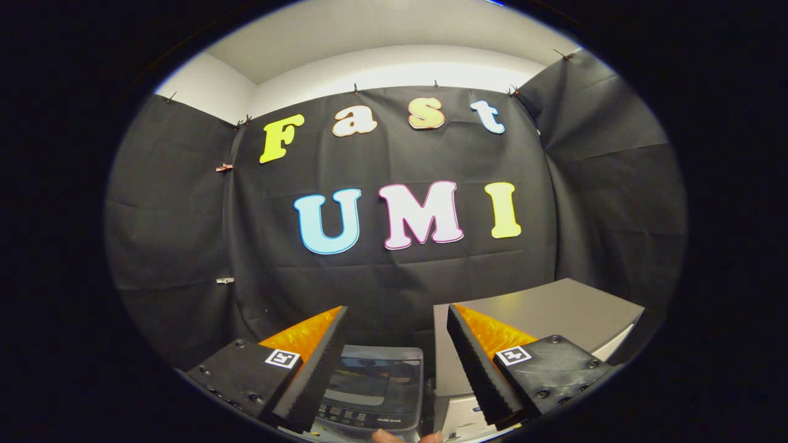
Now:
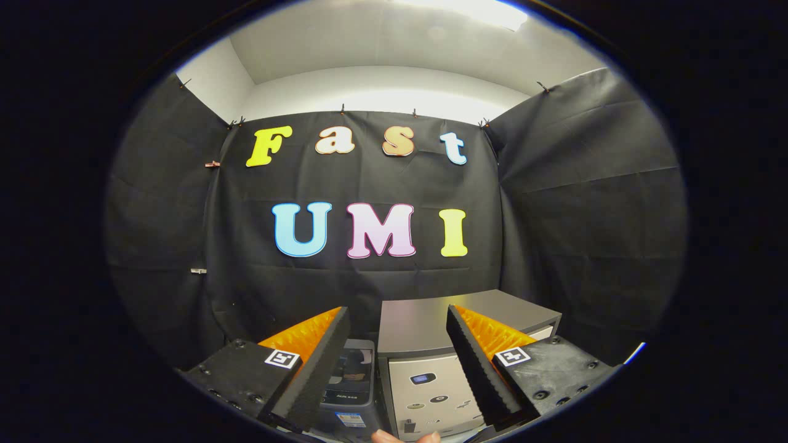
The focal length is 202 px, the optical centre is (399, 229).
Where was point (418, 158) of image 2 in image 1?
[452, 129]
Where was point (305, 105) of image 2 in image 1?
[312, 94]
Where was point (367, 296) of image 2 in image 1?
[412, 292]
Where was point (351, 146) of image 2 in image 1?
[373, 124]
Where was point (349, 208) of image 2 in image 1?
[382, 191]
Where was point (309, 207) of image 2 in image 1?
[335, 196]
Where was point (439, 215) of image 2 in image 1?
[485, 191]
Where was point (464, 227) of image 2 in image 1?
[515, 202]
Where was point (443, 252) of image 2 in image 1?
[494, 233]
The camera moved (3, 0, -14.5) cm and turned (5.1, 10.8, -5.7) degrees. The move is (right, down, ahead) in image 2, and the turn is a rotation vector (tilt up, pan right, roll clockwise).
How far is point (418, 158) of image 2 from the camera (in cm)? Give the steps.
Match in image 1: (452, 129)
Lens distortion: too large to triangulate
Estimated depth ≈ 113.9 cm
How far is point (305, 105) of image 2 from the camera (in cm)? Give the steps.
Match in image 1: (312, 94)
Lens distortion: too large to triangulate
Estimated depth ≈ 109.4 cm
